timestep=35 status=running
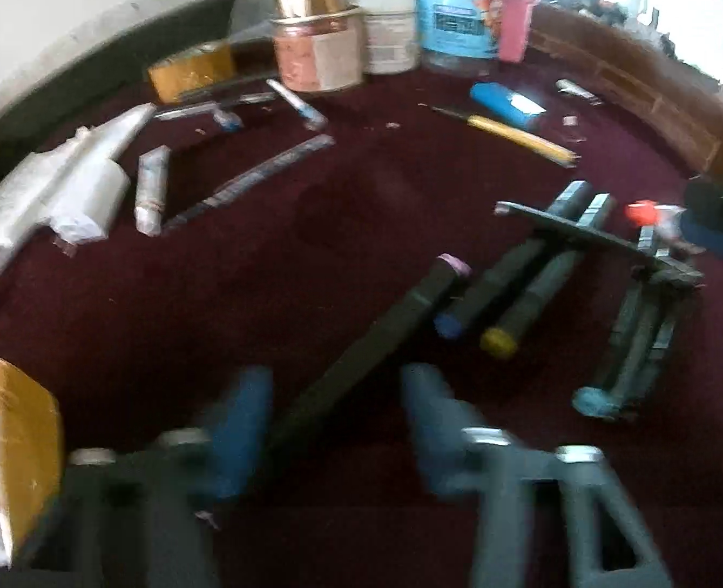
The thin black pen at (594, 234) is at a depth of 5 inches.
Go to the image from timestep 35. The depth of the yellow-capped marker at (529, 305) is 5 inches.
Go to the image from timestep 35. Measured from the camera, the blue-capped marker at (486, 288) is 5 inches away.
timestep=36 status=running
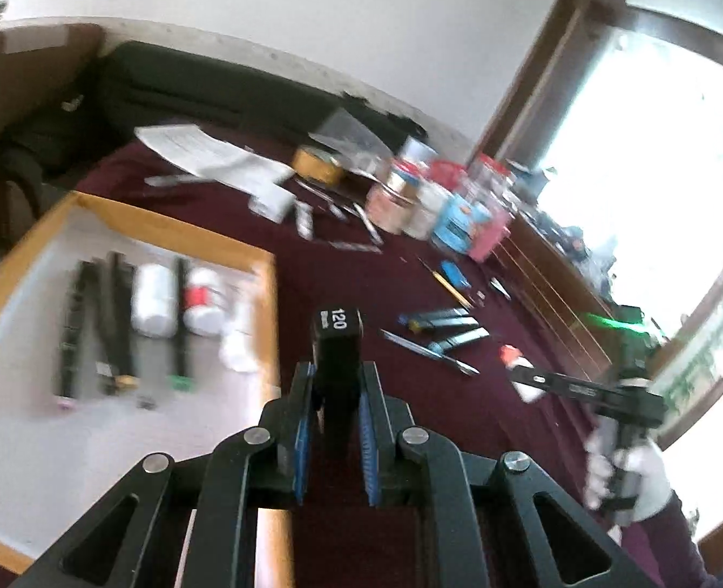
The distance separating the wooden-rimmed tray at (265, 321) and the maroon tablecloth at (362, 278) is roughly 9 inches.
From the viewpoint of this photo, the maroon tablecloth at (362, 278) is 18 inches away.
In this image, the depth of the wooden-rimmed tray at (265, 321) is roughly 11 inches.
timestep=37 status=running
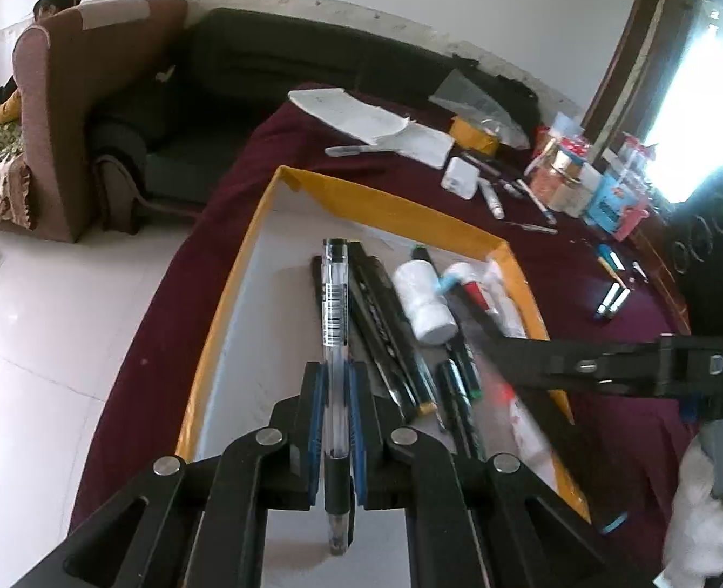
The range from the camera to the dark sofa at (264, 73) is 47 inches.
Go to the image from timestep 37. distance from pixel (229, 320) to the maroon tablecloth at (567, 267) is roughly 18 inches
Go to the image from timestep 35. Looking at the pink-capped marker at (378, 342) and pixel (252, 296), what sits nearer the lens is the pink-capped marker at (378, 342).
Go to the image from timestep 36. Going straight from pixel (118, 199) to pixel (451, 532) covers 18 inches.
